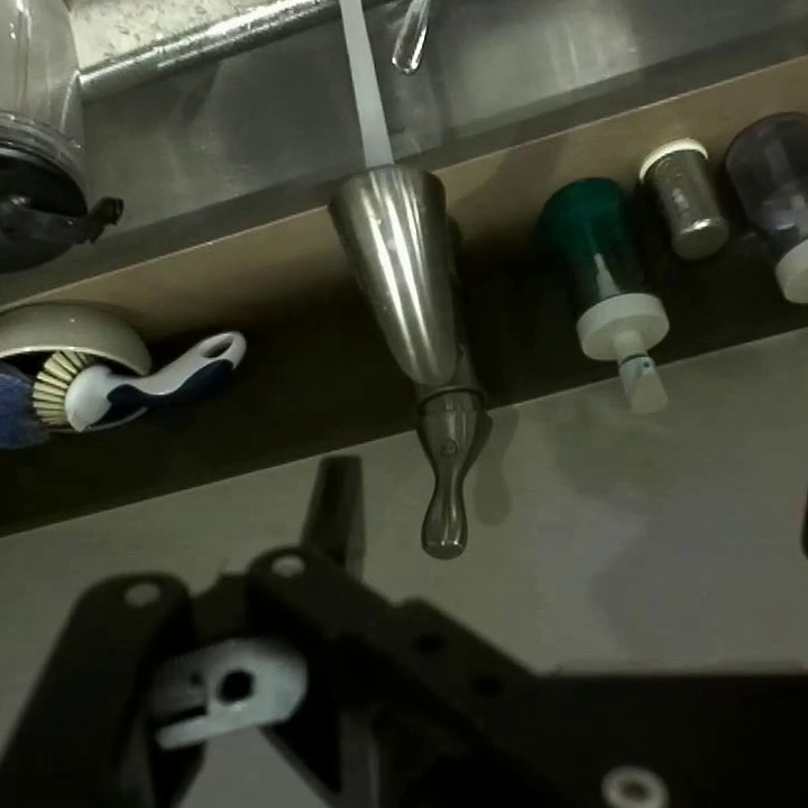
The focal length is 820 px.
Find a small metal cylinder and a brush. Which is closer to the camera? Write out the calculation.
Small metal cylinder: at (688, 199), depth ≈ 54.8 cm
Brush: at (101, 400), depth ≈ 61.0 cm
Depths: 54.8 < 61.0
Closer: small metal cylinder
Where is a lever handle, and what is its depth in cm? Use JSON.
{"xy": [447, 481], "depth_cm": 48.2}
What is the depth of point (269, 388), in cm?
66.7
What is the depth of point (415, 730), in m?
0.087
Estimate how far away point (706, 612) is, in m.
0.548
